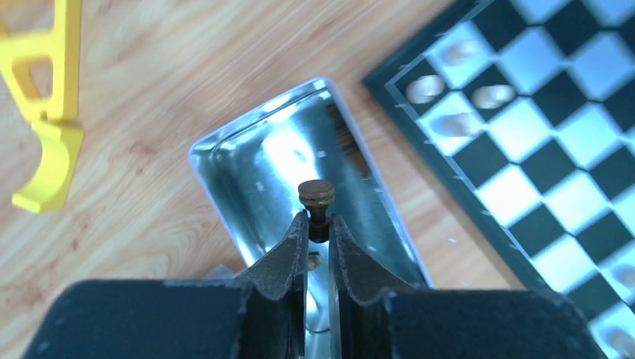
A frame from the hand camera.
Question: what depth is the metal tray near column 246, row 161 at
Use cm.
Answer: 27.6 centimeters

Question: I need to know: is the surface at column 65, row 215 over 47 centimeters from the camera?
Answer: no

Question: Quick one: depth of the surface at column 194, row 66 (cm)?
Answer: 27.2 centimeters

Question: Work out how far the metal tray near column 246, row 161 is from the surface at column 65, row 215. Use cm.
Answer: 17.9 centimeters

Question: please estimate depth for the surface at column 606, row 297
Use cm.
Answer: 25.1 centimeters

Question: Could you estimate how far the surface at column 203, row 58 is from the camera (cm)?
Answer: 27.1 centimeters

